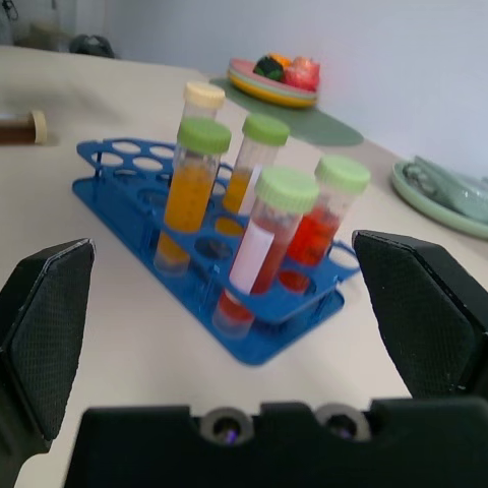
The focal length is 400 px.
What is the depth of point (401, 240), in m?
0.085
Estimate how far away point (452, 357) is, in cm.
6.6
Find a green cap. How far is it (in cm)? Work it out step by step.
Location: (289, 190)
Edge pixels: (258, 178), (315, 200)
Size in the image = sqrt((315 - 258)**2 + (200 - 178)**2) = 61 px
True size ~ 3.2 cm
Depth = focal length * true size / size in the image = 400 * 3.2 / 61 = 21.0 cm
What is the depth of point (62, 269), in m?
0.083
